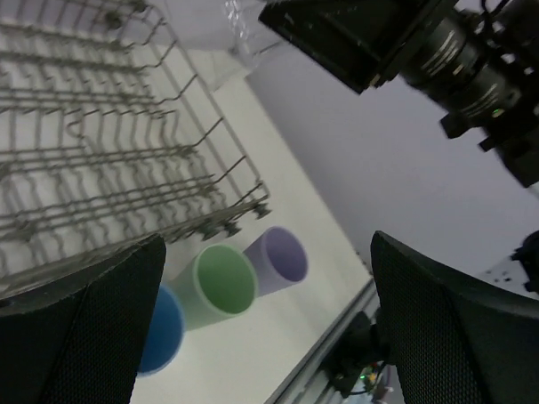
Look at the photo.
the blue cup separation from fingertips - 24.5 centimeters
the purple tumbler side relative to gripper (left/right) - Right
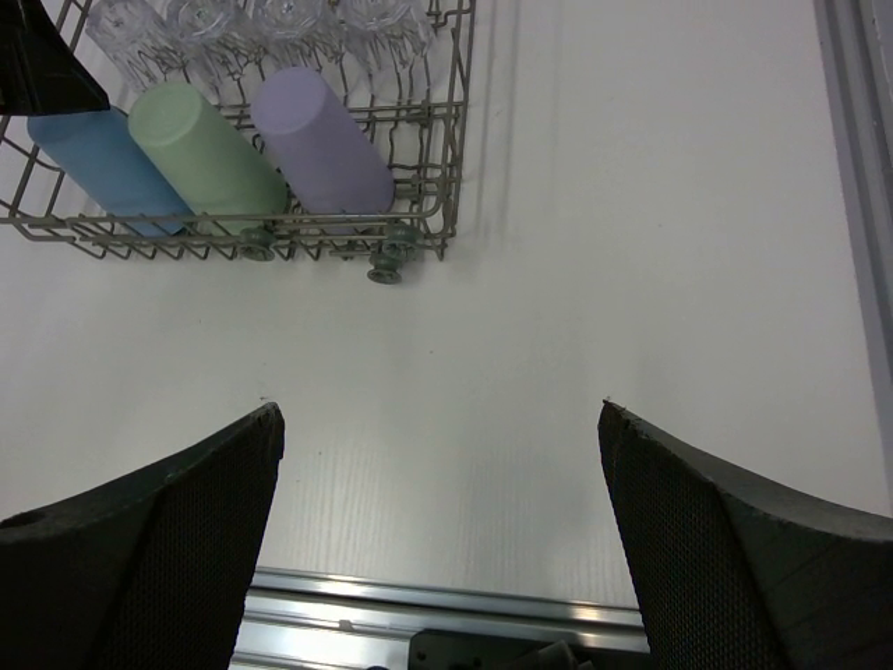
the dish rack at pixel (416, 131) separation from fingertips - 44.0 centimeters
